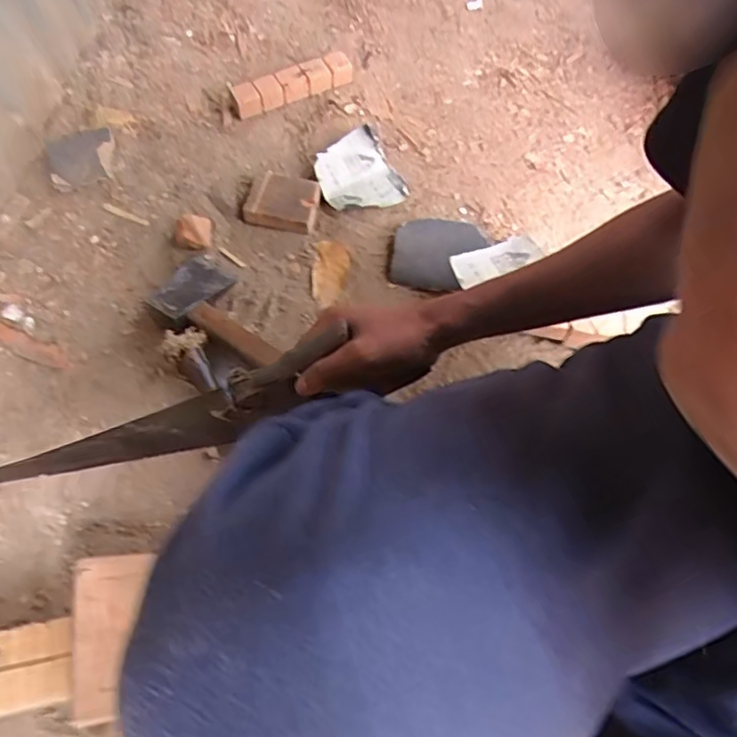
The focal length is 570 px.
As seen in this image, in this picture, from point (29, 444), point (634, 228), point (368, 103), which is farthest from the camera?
point (368, 103)

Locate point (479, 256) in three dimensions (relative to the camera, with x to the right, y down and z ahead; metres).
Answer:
(0.127, -0.130, 0.661)

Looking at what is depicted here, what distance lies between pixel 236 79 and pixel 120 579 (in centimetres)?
73.6

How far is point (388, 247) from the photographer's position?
0.750 metres

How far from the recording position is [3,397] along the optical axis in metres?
0.654

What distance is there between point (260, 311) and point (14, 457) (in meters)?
0.326

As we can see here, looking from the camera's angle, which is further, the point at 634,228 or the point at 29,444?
the point at 29,444

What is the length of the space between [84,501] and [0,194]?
0.424m

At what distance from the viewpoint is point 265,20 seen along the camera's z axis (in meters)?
0.870

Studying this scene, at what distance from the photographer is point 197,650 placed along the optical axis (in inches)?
5.08

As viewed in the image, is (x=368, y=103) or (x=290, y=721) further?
(x=368, y=103)

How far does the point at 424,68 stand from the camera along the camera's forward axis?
2.899ft

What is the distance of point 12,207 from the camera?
729 mm

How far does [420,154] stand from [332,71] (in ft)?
0.639

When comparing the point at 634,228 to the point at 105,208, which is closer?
the point at 634,228

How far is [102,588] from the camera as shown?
48.9 cm

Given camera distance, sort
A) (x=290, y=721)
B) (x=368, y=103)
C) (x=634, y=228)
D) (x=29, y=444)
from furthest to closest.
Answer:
(x=368, y=103) > (x=29, y=444) > (x=634, y=228) > (x=290, y=721)

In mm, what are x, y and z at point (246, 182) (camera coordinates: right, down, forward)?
(-177, -268, 802)

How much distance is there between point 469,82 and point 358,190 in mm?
267

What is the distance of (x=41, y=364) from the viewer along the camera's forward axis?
669 millimetres

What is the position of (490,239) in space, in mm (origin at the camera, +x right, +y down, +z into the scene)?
(161, -171, 755)

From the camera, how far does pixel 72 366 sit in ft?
2.215

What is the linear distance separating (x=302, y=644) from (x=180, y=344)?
0.572 metres
